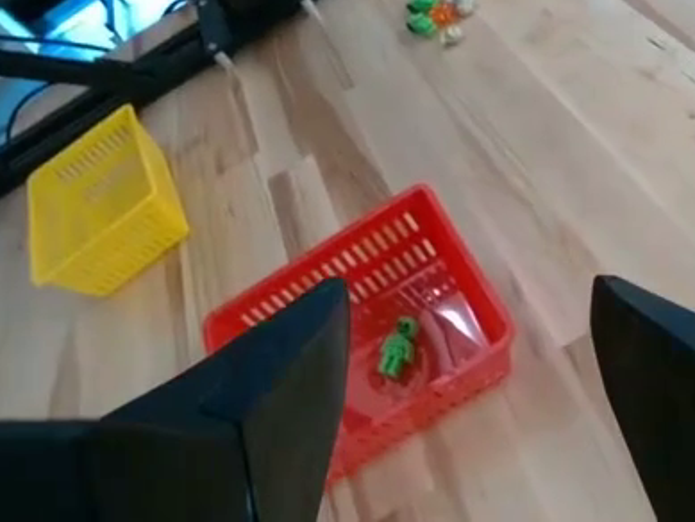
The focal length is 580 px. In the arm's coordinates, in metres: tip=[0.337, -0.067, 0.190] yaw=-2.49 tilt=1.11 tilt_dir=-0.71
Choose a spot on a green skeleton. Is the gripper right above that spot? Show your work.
Green skeleton: at (397, 358)
Where the gripper would land: (627, 515)
Gap right in the image: about -0.102 m
Gap up in the image: about 0.082 m
Image right, in the arm's axes = (cos(yaw), sin(yaw)) = (cos(-2.49), sin(-2.49)) = (-0.795, -0.606)
Image up, in the arm's axes = (-sin(yaw), cos(yaw)) = (0.606, -0.795)
Move = gap right * image right + gap up * image up = -0.102 * (-0.795, -0.606) + 0.082 * (0.606, -0.795) = (0.131, -0.003) m
Target = tip + move = (0.337, -0.067) + (0.131, -0.003) = (0.468, -0.070) m
Length of the move = sqrt(0.131^2 + (-0.003)^2) = 0.131 m
Lined up (within 0.02 m)? 0.131 >= 0.02, so no
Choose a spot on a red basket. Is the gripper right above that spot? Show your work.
Red basket: at (404, 263)
Where the gripper would land: (627, 515)
Gap right in the image: about -0.098 m
Gap up in the image: about 0.142 m
Image right, in the arm's axes = (cos(yaw), sin(yaw)) = (cos(-2.49), sin(-2.49)) = (-0.795, -0.606)
Image up, in the arm's axes = (-sin(yaw), cos(yaw)) = (0.606, -0.795)
Move = gap right * image right + gap up * image up = -0.098 * (-0.795, -0.606) + 0.142 * (0.606, -0.795) = (0.164, -0.054) m
Target = tip + move = (0.337, -0.067) + (0.164, -0.054) = (0.501, -0.121) m
Length of the move = sqrt(0.164^2 + (-0.054)^2) = 0.173 m
Lined up (within 0.02 m)? 0.173 >= 0.02, so no
